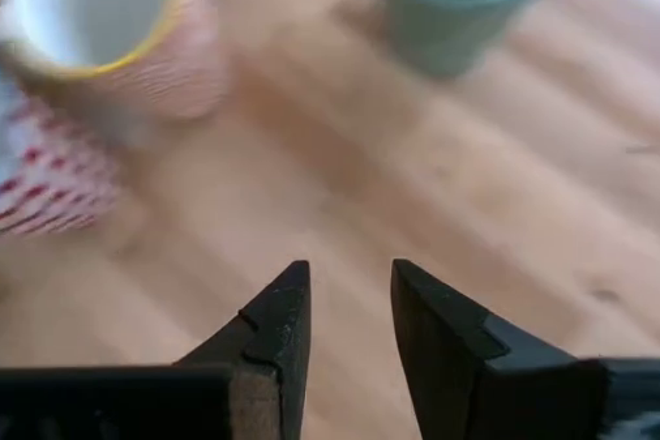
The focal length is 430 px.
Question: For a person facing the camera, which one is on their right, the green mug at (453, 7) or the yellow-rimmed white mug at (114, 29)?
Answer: the yellow-rimmed white mug

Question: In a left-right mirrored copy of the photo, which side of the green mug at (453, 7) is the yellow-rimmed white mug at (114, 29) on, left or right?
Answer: right

